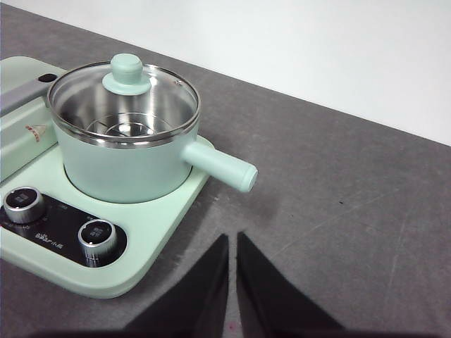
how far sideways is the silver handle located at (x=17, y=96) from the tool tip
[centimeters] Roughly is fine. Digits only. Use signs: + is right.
-23

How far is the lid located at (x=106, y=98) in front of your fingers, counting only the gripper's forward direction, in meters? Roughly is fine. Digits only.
0.29

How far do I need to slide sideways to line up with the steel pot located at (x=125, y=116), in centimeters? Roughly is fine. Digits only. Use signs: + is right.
-13

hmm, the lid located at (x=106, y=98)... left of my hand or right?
left

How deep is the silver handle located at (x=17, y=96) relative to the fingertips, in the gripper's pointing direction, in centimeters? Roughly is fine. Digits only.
25

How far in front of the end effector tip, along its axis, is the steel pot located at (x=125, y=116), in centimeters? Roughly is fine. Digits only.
30

